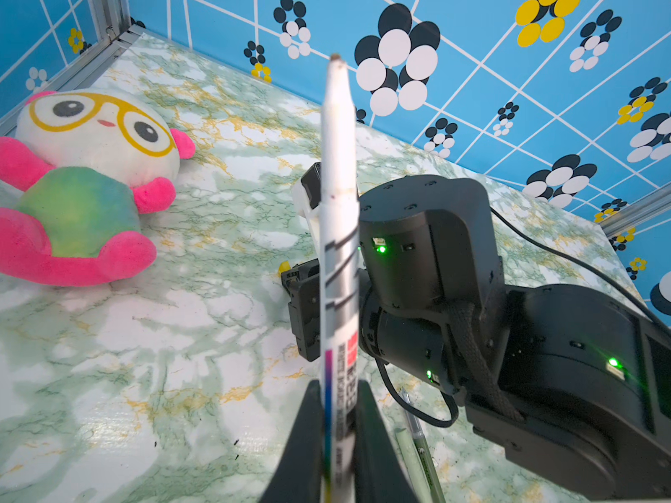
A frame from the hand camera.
[request] Guess how far pixel (32, 175) is from the lens. Report lengths in cm. Tell me briefly.
[reply] 22.1 centimeters.
[request] ok so pixel (280, 48) and pixel (302, 294), which one is further away from the camera in this shot
Tell me briefly.
[reply] That would be pixel (280, 48).
[request] In this image, which is closer: pixel (22, 138) or pixel (579, 287)? Tell me briefly.
[reply] Pixel (579, 287) is closer.
[request] distance from camera to pixel (64, 438)? Report lengths in cm. Tell me briefly.
[reply] 21.3 centimeters or so.
[request] Guess how far pixel (480, 66) is from the lens. Report lengths in cm. Tell me briefly.
[reply] It's roughly 48.7 centimeters from the lens.
[request] What's the as-the-crow-flies distance from pixel (22, 138) to pixel (280, 48)? Report lengths in cm. Tell me briefly.
[reply] Estimated: 38.6 centimeters.
[request] What's the straight distance from pixel (579, 287) over to pixel (64, 438)? Report lengths in cm. Tell me briefly.
[reply] 34.7 centimeters or so.
